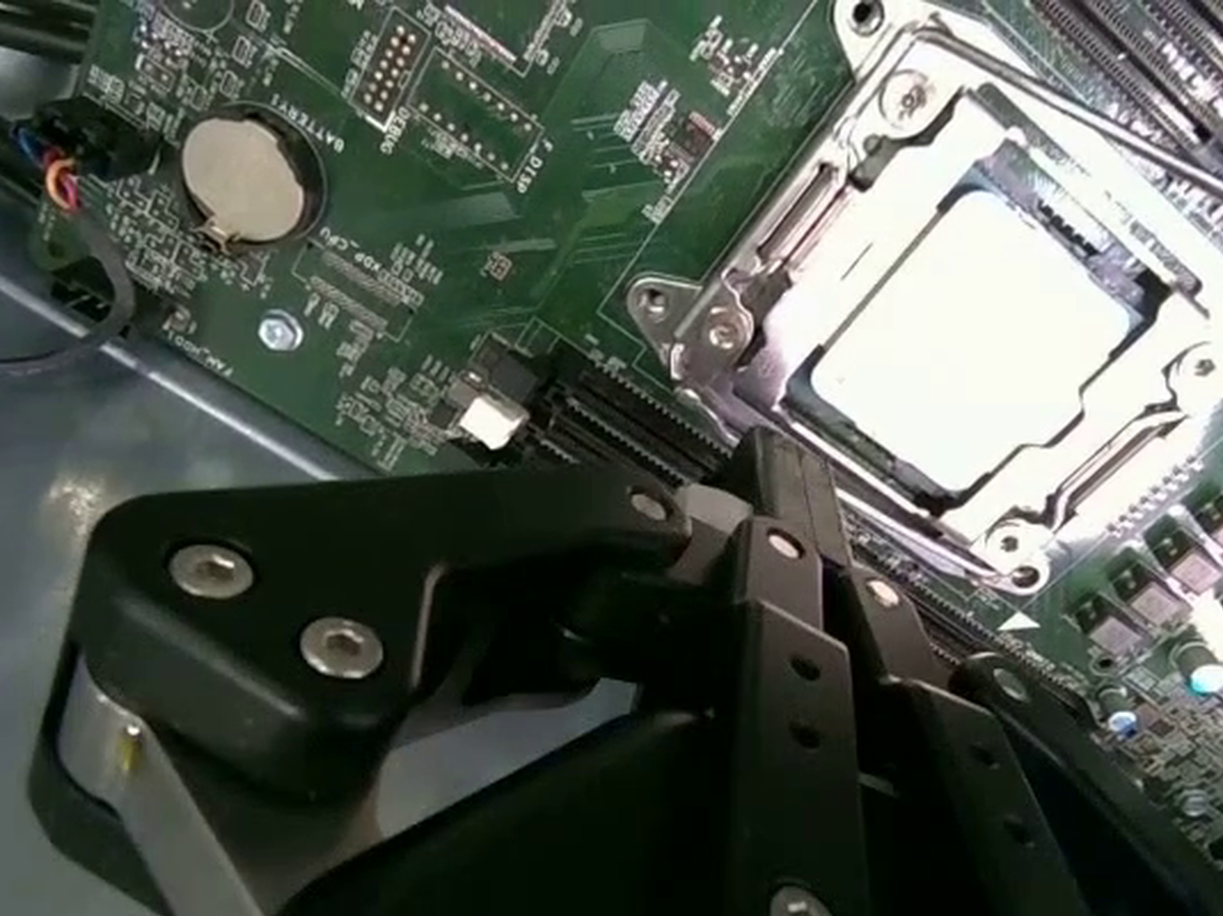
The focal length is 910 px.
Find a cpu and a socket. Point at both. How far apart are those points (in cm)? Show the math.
Cpu: pixel (974, 344), depth ~ 15.6 cm
Socket: pixel (734, 285), depth ~ 15.5 cm
Difference in the image plane ~ 4.3 cm
Depth difference = 15.6 - 15.5 = 0.1 cm
Distance = sqrt(difference in the image plane**2 + depth difference**2) = sqrt(4.3**2 + 0.1**2) = 4.3 cm
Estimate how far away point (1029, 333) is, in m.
0.155
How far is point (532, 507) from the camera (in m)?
0.105
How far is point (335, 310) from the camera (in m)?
0.167
